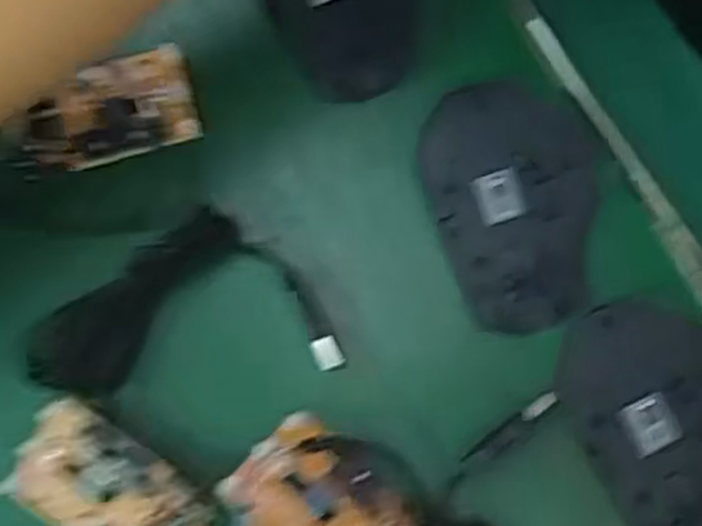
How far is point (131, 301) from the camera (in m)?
0.358
